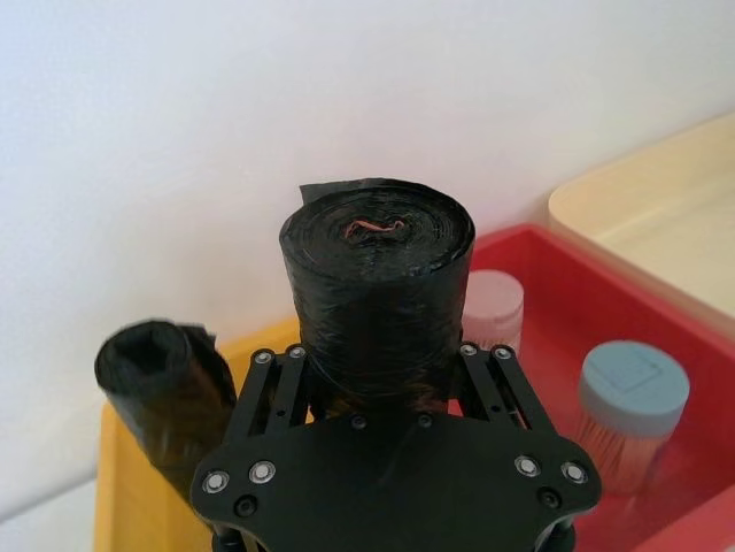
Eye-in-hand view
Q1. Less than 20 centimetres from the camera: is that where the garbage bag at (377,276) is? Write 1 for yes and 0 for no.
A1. 1

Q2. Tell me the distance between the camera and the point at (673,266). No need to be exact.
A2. 46 centimetres

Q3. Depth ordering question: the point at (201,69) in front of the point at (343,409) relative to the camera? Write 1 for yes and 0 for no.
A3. 0

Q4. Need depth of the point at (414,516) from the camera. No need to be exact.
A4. 9 centimetres

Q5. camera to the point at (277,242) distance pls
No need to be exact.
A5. 32 centimetres

